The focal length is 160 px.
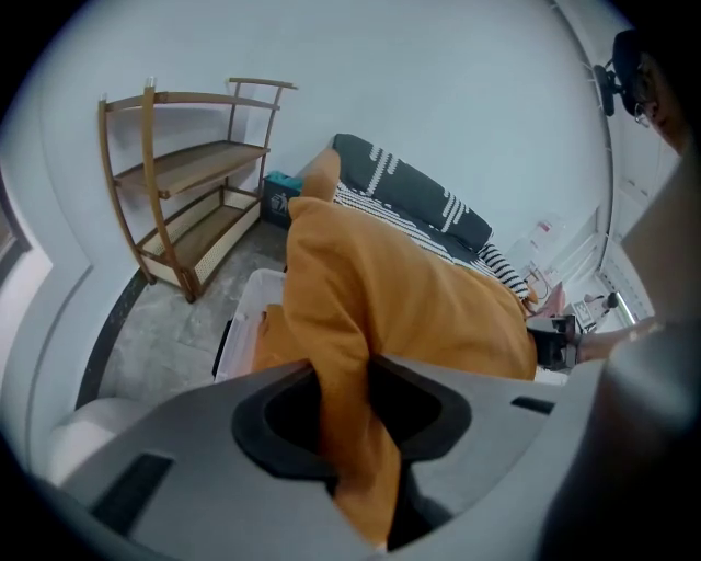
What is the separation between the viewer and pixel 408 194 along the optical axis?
0.985m

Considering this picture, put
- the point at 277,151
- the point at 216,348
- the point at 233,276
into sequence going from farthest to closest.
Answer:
the point at 277,151 → the point at 233,276 → the point at 216,348

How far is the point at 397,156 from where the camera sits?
865 mm

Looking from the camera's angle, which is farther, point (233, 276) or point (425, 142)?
point (425, 142)

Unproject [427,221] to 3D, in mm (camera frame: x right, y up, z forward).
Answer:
(577, 400, 1106)

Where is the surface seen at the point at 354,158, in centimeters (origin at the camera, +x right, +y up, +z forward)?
(3.2, 66.9, 81.6)

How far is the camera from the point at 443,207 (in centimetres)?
106.1

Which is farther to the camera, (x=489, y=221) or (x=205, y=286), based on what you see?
(x=489, y=221)

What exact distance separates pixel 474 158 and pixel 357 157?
831 millimetres

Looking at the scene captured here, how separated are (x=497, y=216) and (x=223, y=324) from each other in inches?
79.07

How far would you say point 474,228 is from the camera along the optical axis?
1.193 m

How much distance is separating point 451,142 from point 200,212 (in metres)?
1.525

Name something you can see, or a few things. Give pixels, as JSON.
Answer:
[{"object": "wooden shelf", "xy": [186, 208]}, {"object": "orange pillow", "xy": [382, 319]}]

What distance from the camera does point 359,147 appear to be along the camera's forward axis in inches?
31.20

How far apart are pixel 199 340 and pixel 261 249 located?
1.429 ft

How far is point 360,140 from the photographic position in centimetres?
78.2

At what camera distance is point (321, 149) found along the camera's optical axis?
817 mm

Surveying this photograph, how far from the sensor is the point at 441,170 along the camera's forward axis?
916mm
